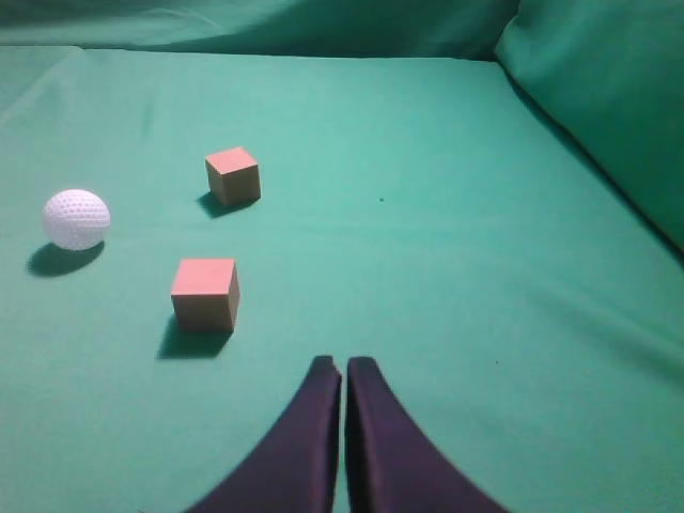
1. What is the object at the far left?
A white dimpled ball
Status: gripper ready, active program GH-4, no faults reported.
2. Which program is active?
GH-4
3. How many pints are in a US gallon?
There are 8 US pints in a US gallon.
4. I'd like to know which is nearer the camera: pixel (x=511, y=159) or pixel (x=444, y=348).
pixel (x=444, y=348)
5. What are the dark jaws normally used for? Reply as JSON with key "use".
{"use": "gripping and picking up objects"}
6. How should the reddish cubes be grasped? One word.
Gently
